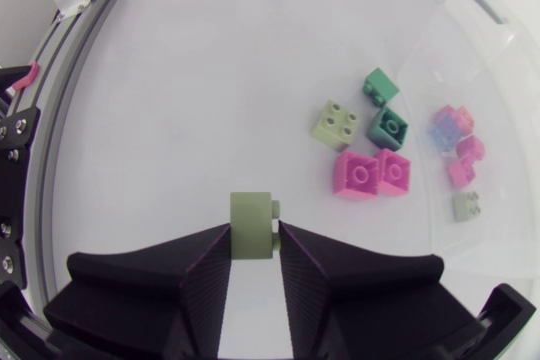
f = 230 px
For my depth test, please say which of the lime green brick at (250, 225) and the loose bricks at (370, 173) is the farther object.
The loose bricks.

